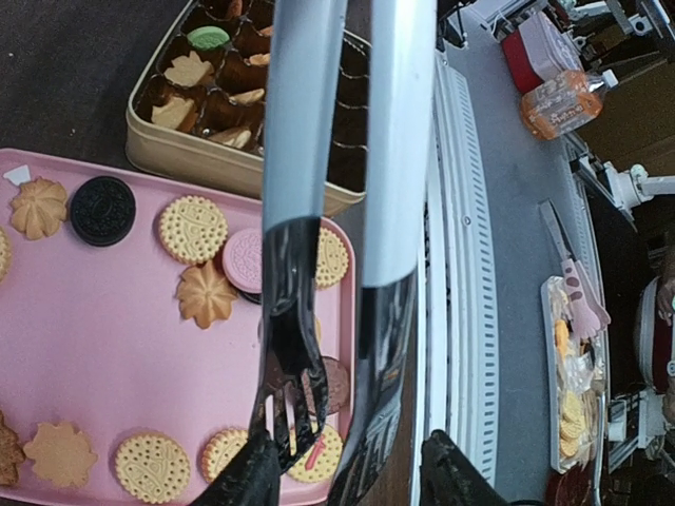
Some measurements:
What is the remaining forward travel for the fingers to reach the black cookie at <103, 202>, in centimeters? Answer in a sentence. Along the gripper's pointing direction, the black cookie at <103, 202> lies ahead of the fingertips by 12.4cm.
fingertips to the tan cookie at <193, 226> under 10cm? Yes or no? No.
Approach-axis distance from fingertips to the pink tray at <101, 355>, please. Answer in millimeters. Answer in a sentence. Looking down the gripper's axis, the fingertips are behind the pink tray at <101, 355> by 76mm.
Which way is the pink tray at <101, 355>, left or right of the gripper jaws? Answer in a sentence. The side of the gripper that the pink tray at <101, 355> is on is the left.
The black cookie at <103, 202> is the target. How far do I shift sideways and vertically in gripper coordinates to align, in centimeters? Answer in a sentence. The alignment correction needed for the black cookie at <103, 202> in gripper coordinates is 15.8cm left and 4.4cm up.
